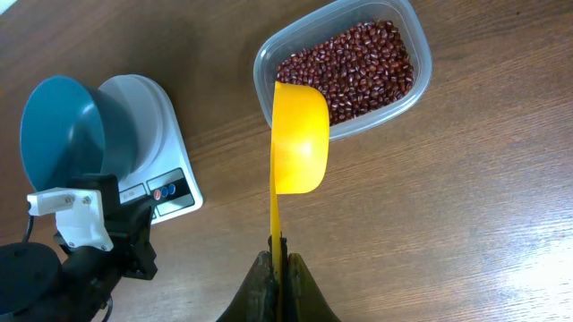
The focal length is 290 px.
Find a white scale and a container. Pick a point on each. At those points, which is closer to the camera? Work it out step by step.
White scale: at (162, 178), depth ~ 41.3 cm
Container: at (320, 25), depth ~ 28.7 cm
Depths: 28.7 < 41.3
Closer to the camera: container
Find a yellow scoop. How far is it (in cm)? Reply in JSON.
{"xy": [299, 134], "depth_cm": 12.4}
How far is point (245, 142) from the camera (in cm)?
39.1
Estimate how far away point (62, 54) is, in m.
0.513
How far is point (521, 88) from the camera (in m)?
0.284
